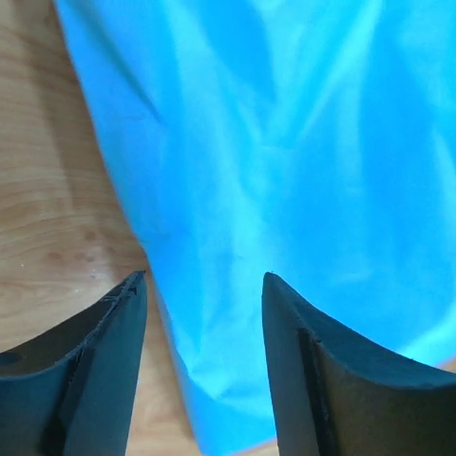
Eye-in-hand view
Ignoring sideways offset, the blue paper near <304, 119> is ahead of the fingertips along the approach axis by 2.9 inches.
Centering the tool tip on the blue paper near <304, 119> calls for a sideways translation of 1.7 inches right.
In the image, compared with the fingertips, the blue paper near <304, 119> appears higher.
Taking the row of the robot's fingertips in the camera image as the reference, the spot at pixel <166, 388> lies below it.
